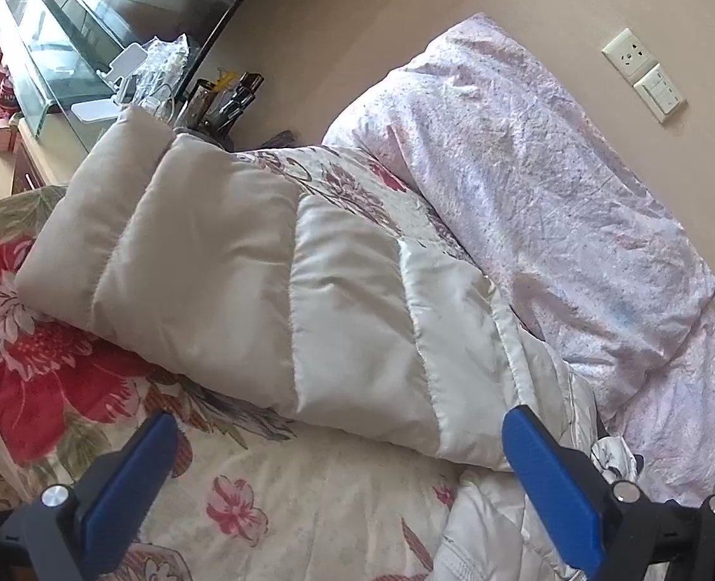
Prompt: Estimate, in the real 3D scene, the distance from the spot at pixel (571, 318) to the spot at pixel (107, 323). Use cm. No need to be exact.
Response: Approximately 55 centimeters

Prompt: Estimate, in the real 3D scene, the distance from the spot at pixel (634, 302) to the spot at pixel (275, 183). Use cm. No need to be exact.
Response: Approximately 55 centimeters

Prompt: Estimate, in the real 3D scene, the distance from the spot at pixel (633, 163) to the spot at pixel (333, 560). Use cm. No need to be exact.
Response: Approximately 75 centimeters

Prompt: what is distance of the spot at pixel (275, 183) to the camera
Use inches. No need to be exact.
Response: Approximately 10 inches

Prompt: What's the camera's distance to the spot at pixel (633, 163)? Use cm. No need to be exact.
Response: Approximately 55 centimeters

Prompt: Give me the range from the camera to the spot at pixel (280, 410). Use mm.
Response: Approximately 163 millimeters

